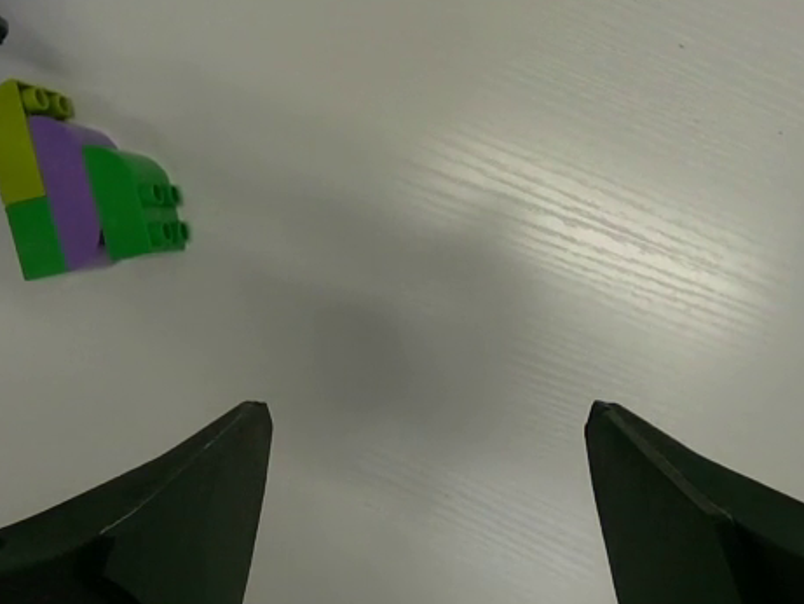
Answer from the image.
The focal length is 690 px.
Would the yellow-green lego at (14, 100) need to be moved right to sit directly in line with the unmoving gripper? Reply YES or NO.
YES
Which horizontal side of the robot's hand does the green brick at (30, 217) occupy in the photo?
Left
Moving left or right — which one takes the gripper toward the purple brick at (56, 142)?
Left
